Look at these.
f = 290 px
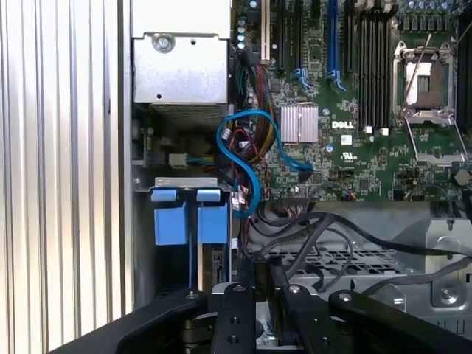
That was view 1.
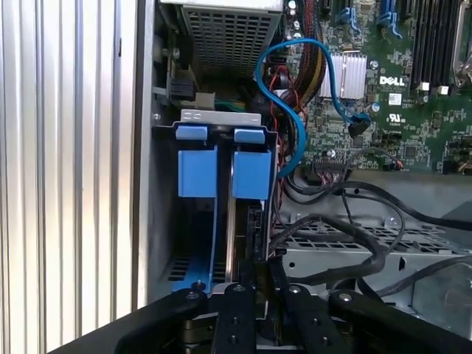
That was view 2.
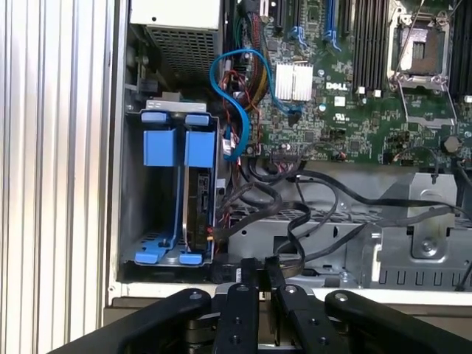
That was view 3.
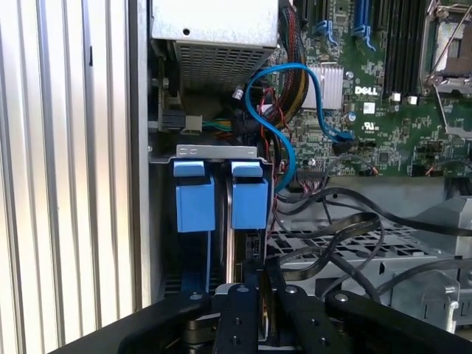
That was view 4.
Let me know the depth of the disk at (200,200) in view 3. The estimated depth of the disk at (200,200) in view 3 from the camera is 22.4 centimetres.
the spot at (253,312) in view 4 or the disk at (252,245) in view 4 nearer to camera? Looking at the spot at (253,312) in view 4 and the disk at (252,245) in view 4, what sits nearer the lens is the spot at (253,312) in view 4.
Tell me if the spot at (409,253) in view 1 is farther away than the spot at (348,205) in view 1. nope
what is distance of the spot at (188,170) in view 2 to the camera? Judging by eye, the spot at (188,170) in view 2 is 16.2 centimetres from the camera.
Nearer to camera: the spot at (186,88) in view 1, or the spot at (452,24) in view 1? Of the spot at (186,88) in view 1 and the spot at (452,24) in view 1, nearest the camera position is the spot at (186,88) in view 1.
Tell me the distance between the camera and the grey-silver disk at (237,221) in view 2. Measured from the camera, the grey-silver disk at (237,221) in view 2 is 17.2 centimetres away.
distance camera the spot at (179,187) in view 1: Measured from the camera, the spot at (179,187) in view 1 is 20.7 centimetres away.
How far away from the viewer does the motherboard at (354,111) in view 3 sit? The distance between the camera and the motherboard at (354,111) in view 3 comes out to 35.8 centimetres.
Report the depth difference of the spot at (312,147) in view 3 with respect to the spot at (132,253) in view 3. Compared with the spot at (132,253) in view 3, the spot at (312,147) in view 3 is farther from the lens by 13.5 centimetres.
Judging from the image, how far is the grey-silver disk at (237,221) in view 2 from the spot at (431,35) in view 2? distance from the grey-silver disk at (237,221) in view 2 to the spot at (431,35) in view 2 is roughly 28.6 centimetres
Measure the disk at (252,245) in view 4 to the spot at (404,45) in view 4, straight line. As the crow flies, the disk at (252,245) in view 4 to the spot at (404,45) in view 4 is 28.1 centimetres.
